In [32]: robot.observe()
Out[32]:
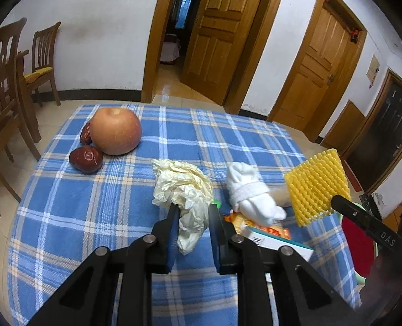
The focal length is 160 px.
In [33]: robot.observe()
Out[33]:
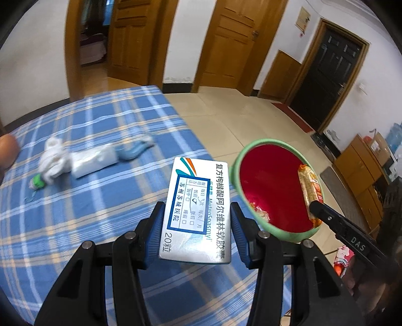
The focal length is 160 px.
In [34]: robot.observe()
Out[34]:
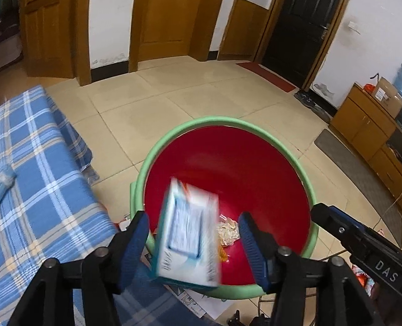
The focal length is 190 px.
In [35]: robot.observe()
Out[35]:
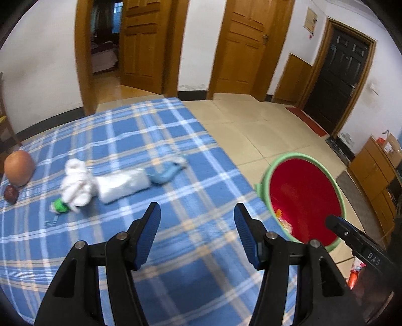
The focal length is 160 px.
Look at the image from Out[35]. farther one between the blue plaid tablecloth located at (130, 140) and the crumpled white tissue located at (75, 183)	The blue plaid tablecloth.
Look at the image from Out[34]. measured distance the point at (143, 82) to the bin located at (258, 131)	54.4 inches.
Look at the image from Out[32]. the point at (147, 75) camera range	48.6 inches.
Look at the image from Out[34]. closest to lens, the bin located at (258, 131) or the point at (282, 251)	The point at (282, 251).
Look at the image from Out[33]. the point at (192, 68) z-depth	55.5 inches.
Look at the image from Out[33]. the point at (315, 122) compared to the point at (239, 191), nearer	The point at (239, 191).
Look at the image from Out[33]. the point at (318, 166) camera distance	54.6 inches.
